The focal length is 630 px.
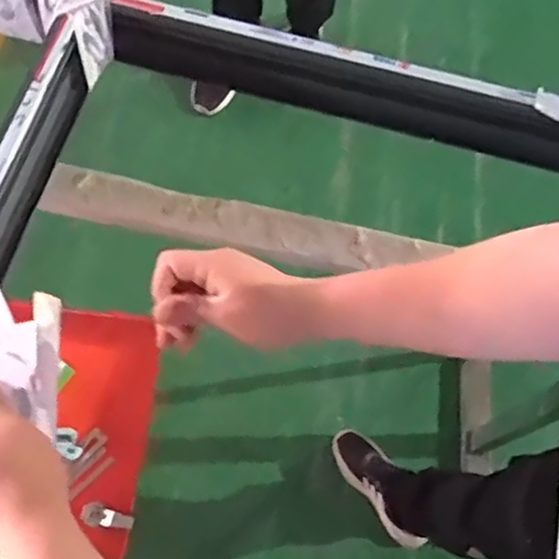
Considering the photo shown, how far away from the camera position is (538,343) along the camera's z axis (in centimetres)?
47.3

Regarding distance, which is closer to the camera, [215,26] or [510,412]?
[215,26]

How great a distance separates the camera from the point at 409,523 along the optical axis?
1400 millimetres

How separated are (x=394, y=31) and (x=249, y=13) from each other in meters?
1.009

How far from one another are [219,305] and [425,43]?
244.0cm

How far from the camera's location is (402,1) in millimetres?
2497

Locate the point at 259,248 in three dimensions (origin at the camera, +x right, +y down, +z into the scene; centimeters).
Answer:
(-2.5, -3.8, 78.5)

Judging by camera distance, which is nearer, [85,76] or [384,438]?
[85,76]

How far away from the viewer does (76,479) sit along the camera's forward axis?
33.73 inches

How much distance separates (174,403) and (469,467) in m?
0.731

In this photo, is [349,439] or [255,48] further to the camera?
[349,439]

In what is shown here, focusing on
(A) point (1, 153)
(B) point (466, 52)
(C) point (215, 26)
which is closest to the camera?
(A) point (1, 153)

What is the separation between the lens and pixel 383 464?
146.8 cm

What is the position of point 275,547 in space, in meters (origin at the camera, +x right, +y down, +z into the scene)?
(-0.011, 0.640, 1.477)

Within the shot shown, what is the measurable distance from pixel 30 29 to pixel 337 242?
1.584 feet

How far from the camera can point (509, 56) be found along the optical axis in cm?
242.7

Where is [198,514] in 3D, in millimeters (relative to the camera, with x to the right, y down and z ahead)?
(-194, 561, 1471)

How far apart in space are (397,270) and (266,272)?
0.101 meters

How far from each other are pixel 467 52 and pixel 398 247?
2.038 meters

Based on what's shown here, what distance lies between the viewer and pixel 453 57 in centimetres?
259.6

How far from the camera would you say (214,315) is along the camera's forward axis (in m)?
0.468

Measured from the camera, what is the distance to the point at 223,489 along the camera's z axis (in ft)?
4.896

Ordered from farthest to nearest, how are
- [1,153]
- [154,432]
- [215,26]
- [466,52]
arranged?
[466,52], [154,432], [215,26], [1,153]
